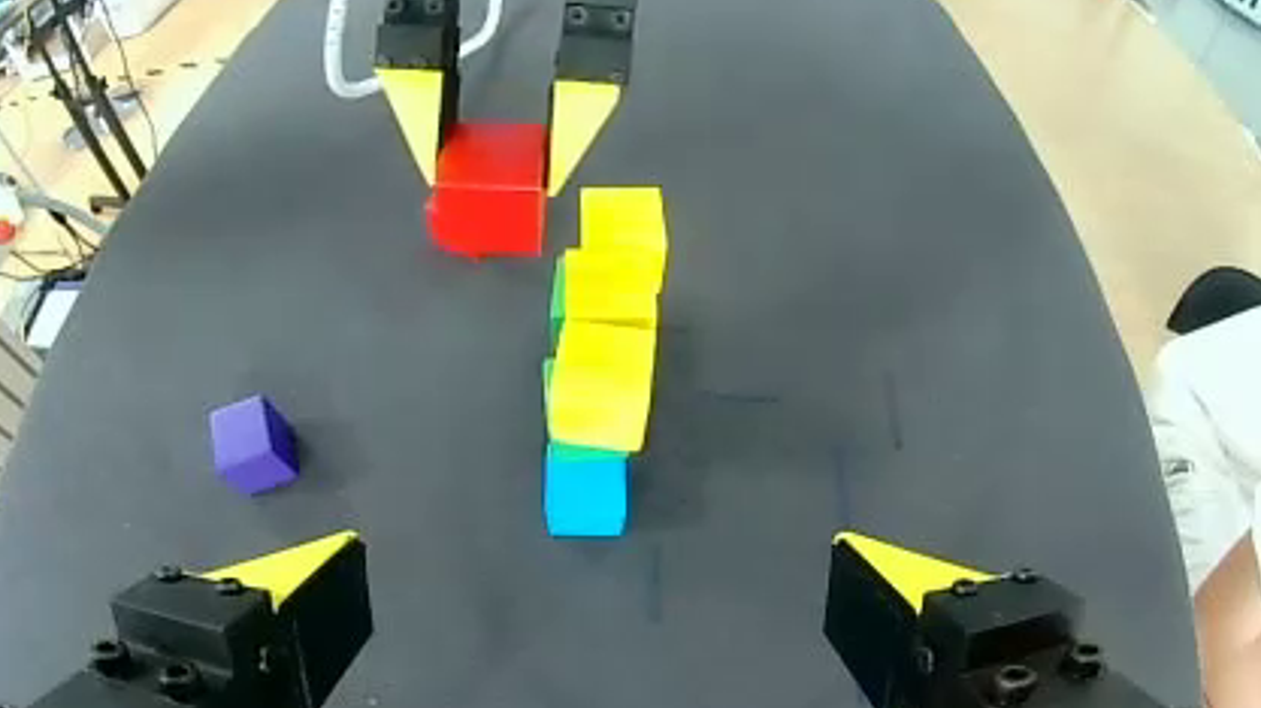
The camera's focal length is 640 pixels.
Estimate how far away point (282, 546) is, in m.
0.240
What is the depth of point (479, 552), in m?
0.246
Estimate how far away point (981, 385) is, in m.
0.296
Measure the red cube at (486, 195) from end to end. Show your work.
True size ≈ 4.0 cm
Edge pixels: (484, 256), (489, 123)
Size in pixels = √((489 - 484)² + (256 - 123)²) = 133 px
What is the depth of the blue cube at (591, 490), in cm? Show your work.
True size ≈ 3.1 cm
Edge pixels: (545, 490), (627, 490)
Size in pixels = 627 - 545 = 82 px
Distance = focal length × true size / size in pixels = 640 × 3.1 / 82 = 24.2 cm
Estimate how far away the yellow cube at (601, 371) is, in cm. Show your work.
True size ≈ 3.8 cm
Edge pixels: (592, 445), (608, 325)
Size in pixels = √((608 - 592)² + (445 - 325)²) = 121 px
Distance = focal length × true size / size in pixels = 640 × 3.8 / 121 = 20.1 cm
